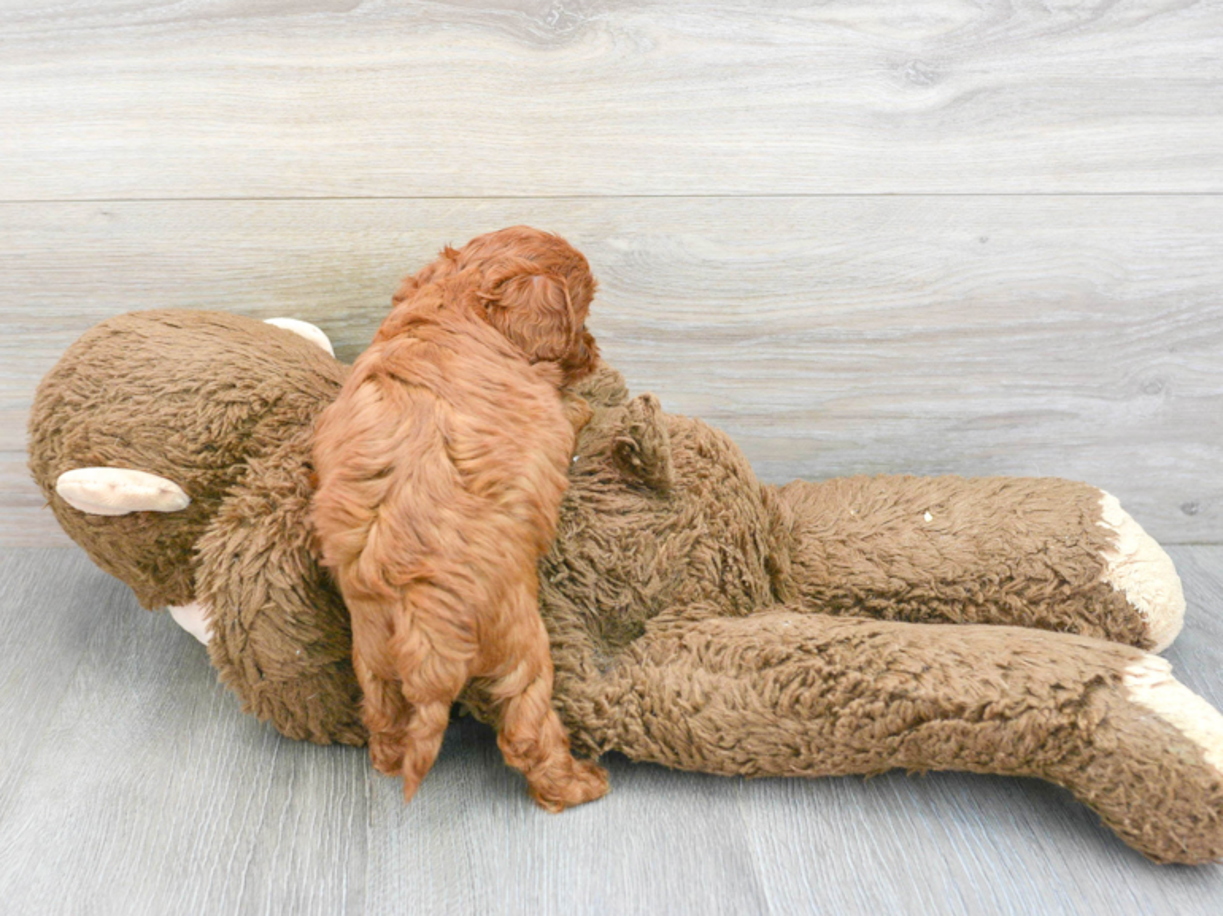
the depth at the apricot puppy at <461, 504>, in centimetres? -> 49.3
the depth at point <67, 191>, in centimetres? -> 66.0
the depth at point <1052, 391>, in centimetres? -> 68.3
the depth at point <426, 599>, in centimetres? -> 48.5
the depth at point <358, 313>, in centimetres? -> 67.0
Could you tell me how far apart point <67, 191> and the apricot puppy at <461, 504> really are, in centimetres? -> 28.7
